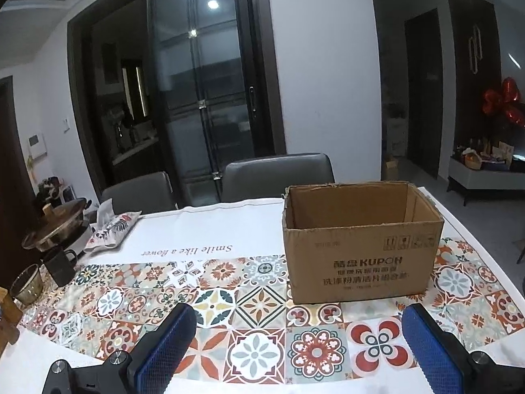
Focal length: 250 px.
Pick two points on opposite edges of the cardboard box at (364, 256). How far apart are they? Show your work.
Actual size ≈ 20.2 cm
Opposite edges: (361, 183), (366, 299)
Apparent size = sqrt((366 - 361)^2 + (299 - 183)^2) = 116 px
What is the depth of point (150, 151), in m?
2.24
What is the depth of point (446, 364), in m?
0.07
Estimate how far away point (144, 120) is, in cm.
278.2
